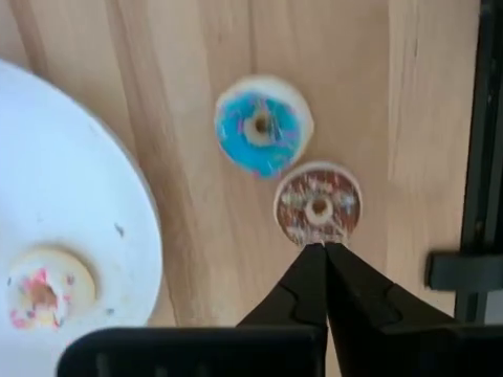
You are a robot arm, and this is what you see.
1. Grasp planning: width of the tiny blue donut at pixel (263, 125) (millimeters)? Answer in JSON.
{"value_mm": 48}
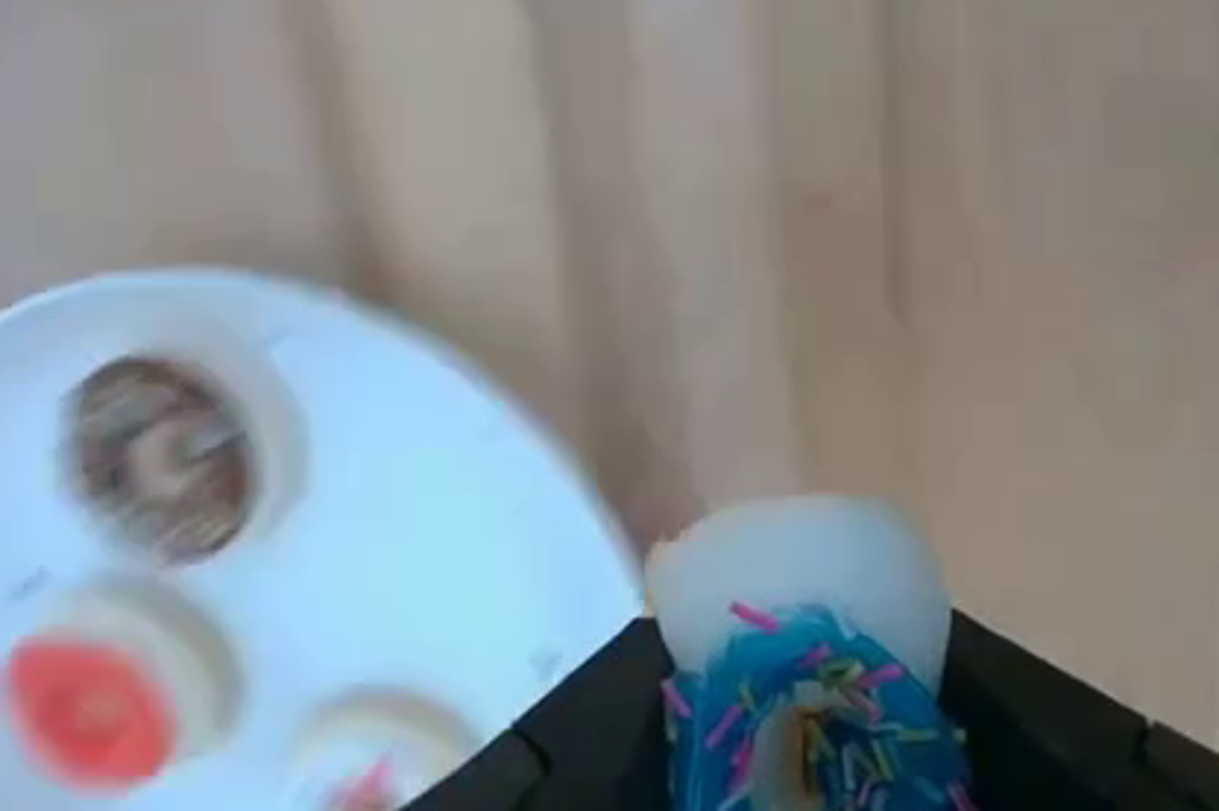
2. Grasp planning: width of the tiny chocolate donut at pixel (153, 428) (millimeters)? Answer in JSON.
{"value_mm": 45}
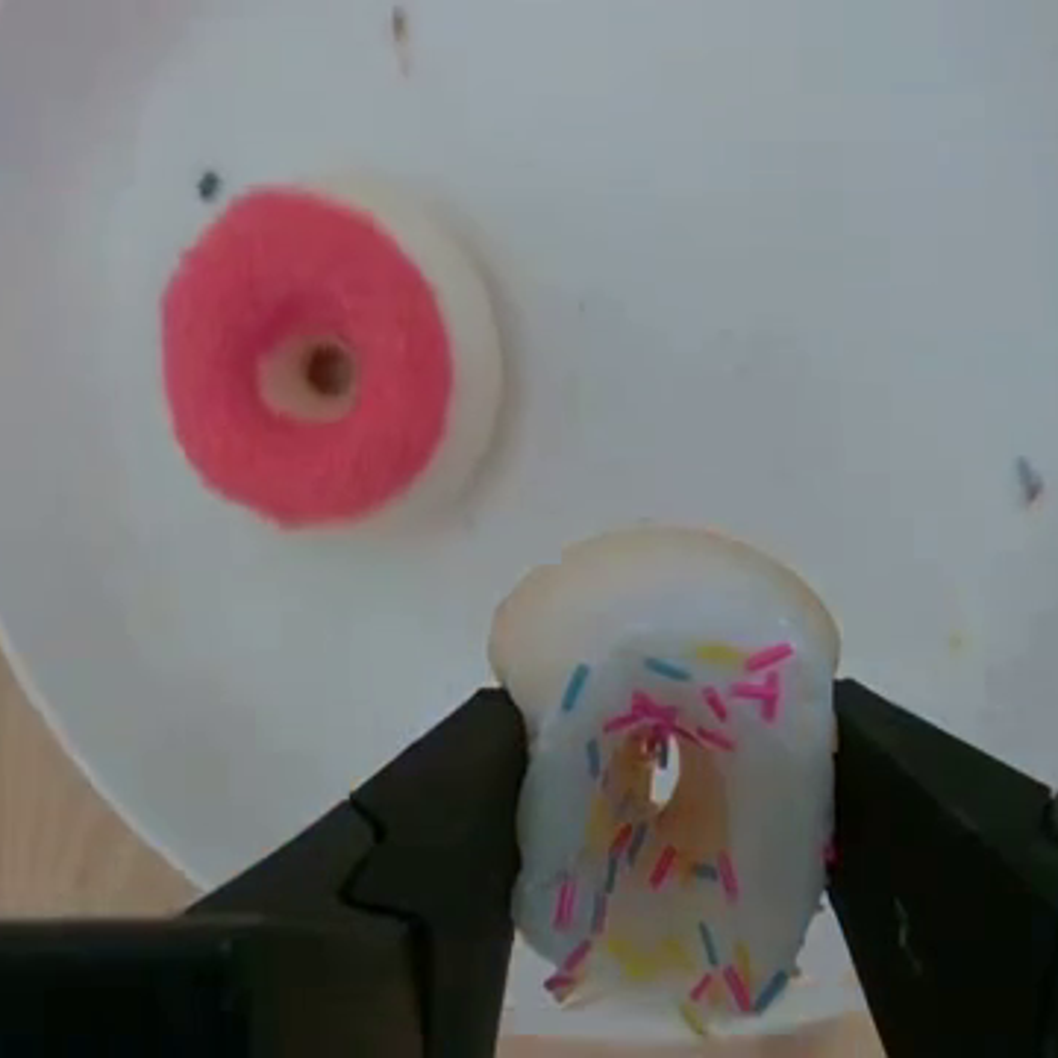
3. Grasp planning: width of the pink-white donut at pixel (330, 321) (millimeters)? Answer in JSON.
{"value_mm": 44}
